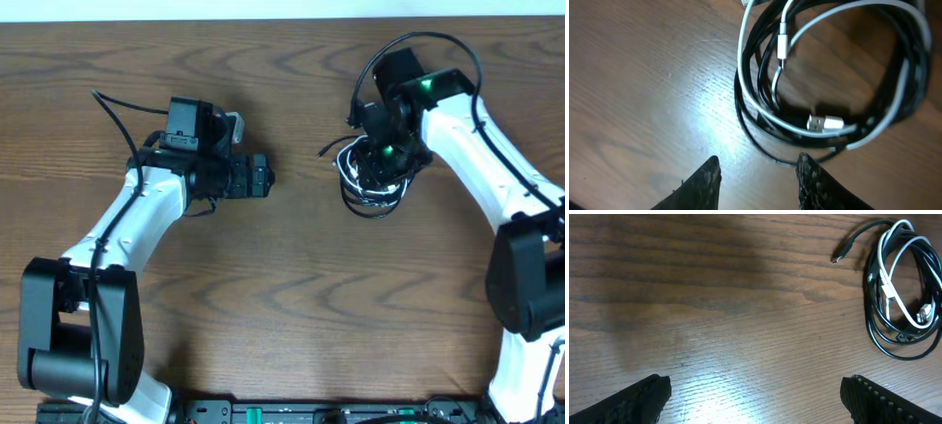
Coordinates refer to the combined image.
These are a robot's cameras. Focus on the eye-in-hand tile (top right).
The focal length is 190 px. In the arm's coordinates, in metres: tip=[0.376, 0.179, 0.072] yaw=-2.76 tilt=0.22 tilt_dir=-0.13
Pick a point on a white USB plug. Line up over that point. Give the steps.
White USB plug: at (824, 123)
Going straight down, the gripper lands at: (770, 119)
Gap right in the picture ~ 0.044 m
Gap up in the picture ~ 0.003 m
Picture right, in the arm's axes = (cos(yaw), sin(yaw)) = (cos(-2.76), sin(-2.76)) = (-0.928, -0.372)
Picture up, in the arm's axes = (-sin(yaw), cos(yaw)) = (0.372, -0.928)
Move = gap right * picture right + gap up * picture up = 0.044 * (-0.928, -0.372) + 0.003 * (0.372, -0.928) = (-0.040, -0.019) m
New position = tip + move = (0.376, 0.179) + (-0.040, -0.019) = (0.336, 0.160) m
Length of the move = sqrt((-0.040)**2 + (-0.019)**2) = 0.044 m
Lined up to begin with (within 0.02 m)? 0.044 >= 0.02, so no
